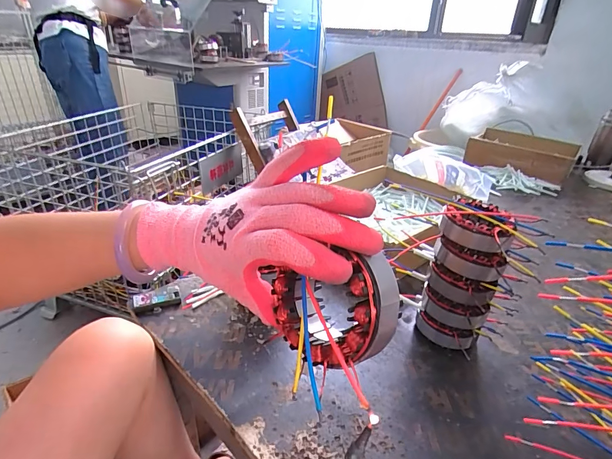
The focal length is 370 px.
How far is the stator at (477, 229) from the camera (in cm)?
46.3
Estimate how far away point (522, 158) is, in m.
1.181
